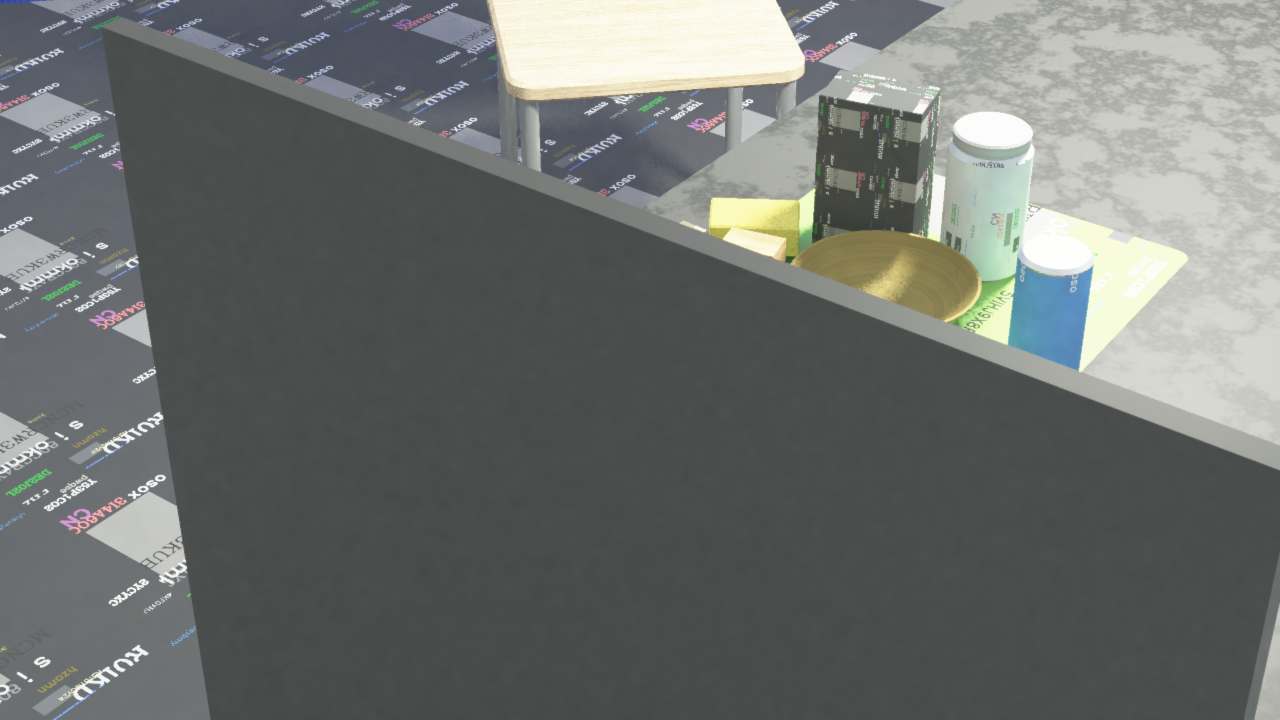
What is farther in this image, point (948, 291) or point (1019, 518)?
point (948, 291)

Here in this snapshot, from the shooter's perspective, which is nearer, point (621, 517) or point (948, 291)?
point (621, 517)

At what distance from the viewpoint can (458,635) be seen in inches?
61.20

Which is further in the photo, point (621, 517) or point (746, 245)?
point (746, 245)

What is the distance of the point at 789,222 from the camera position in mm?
2025

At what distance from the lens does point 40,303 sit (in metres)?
3.36

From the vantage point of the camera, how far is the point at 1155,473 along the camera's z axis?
1.09 metres

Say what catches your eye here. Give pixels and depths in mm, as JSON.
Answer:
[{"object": "bowl", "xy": [898, 270], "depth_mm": 2004}, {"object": "jar", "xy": [987, 191], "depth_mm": 1943}]

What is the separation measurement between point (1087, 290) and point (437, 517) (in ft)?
2.11

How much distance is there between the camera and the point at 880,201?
2009mm

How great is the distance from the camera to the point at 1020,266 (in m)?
1.81

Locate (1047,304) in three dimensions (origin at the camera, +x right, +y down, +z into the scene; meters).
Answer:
(0.353, -0.048, 1.808)

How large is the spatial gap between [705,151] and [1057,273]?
2.03m

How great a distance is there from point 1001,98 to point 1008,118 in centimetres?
37.5

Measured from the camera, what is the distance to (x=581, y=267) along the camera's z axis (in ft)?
4.23

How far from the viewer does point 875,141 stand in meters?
1.98

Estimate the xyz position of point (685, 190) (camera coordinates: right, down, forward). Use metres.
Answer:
(0.047, -0.175, 2.159)

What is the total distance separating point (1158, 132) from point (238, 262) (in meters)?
1.15
